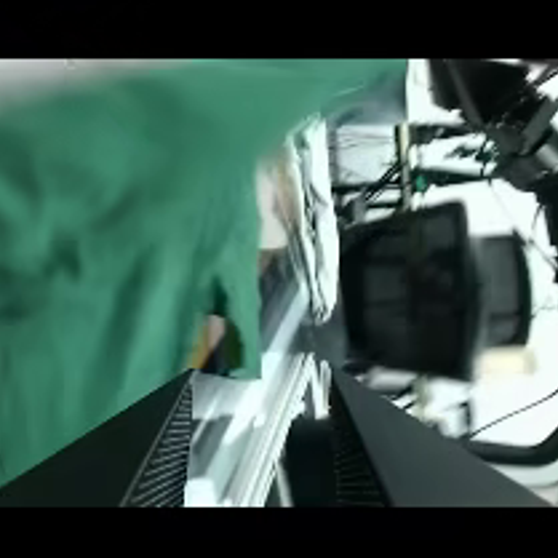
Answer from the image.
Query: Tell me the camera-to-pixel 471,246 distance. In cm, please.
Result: 178.7 centimetres.
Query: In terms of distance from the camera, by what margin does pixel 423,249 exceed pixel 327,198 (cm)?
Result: 76.7 centimetres.
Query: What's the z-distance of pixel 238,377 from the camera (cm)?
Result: 71.6 centimetres.
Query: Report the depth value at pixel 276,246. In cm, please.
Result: 88.2 centimetres.
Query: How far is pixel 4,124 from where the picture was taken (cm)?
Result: 35.8 centimetres.
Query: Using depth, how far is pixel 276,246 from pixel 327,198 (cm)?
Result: 21.9 centimetres.
